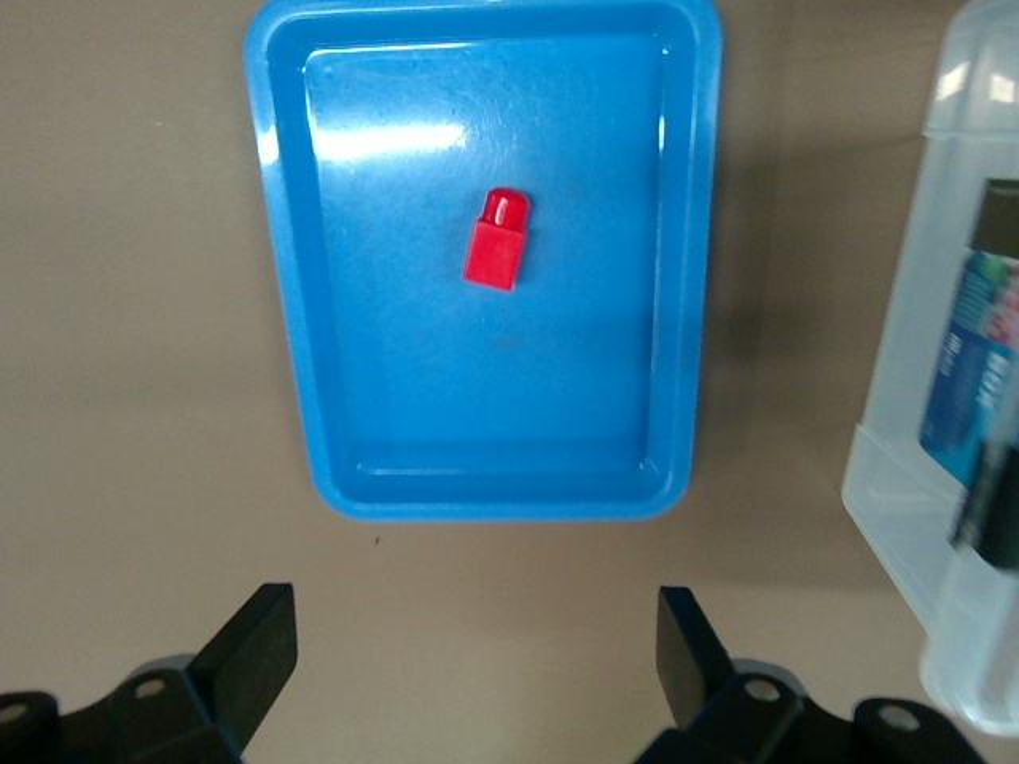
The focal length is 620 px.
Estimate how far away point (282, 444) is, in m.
0.453
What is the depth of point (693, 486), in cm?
45.5
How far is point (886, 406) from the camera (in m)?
0.421
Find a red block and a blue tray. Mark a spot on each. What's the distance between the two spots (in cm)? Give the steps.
Red block: at (497, 242), depth ≈ 36.7 cm
Blue tray: at (462, 401), depth ≈ 43.7 cm
Offset in the image plane ≈ 10.0 cm
Depth offset = 43.7 - 36.7 = 7.0 cm
Straight-line distance = sqrt(offset in the image plane^2 + depth offset^2) = sqrt(10.0^2 + 7.0^2) = 12.2 cm
